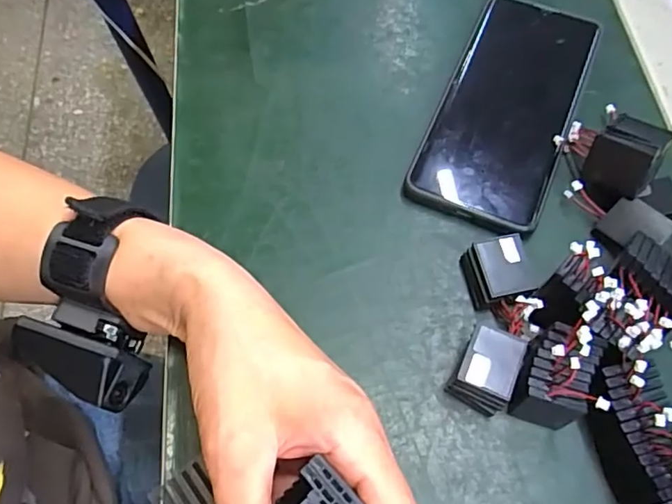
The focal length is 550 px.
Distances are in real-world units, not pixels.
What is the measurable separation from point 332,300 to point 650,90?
0.246 meters

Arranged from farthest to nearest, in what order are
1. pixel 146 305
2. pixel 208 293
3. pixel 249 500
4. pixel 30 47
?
1. pixel 30 47
2. pixel 146 305
3. pixel 208 293
4. pixel 249 500

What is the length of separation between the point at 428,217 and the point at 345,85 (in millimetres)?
106

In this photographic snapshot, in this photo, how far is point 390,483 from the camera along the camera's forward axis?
7.98 inches

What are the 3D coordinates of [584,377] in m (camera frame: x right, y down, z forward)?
(0.110, 0.056, 0.245)

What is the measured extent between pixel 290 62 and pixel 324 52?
0.024 meters

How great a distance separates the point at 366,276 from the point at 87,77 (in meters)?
1.176

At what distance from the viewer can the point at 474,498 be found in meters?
0.252

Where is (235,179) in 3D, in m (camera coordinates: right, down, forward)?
(-0.059, -0.042, 0.324)

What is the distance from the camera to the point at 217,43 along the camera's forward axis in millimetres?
368

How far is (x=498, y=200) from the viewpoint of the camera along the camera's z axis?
1.006ft

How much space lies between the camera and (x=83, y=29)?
1299mm

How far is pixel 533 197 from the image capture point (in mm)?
310

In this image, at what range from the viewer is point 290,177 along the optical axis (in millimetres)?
325

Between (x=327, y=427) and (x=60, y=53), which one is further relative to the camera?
(x=60, y=53)

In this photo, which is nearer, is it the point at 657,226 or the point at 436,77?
the point at 657,226

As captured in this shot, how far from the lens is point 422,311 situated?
291 mm

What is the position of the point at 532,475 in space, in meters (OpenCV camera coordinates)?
(0.091, 0.103, 0.255)

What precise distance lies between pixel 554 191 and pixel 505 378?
120 millimetres

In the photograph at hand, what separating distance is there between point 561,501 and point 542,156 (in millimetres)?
180

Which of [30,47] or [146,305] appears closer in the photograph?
[146,305]

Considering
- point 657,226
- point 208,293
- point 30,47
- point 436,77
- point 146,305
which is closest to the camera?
point 208,293

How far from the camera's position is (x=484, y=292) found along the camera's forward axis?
280 millimetres
